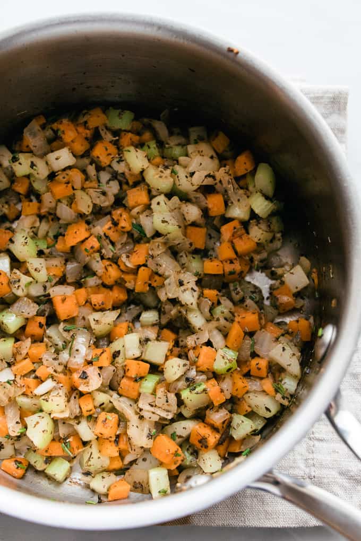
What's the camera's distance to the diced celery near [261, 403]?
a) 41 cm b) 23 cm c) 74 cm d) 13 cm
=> a
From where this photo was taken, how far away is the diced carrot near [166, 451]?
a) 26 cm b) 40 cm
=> b
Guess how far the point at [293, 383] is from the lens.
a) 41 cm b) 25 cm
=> a
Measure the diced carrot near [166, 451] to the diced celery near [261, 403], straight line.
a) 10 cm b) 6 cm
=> b
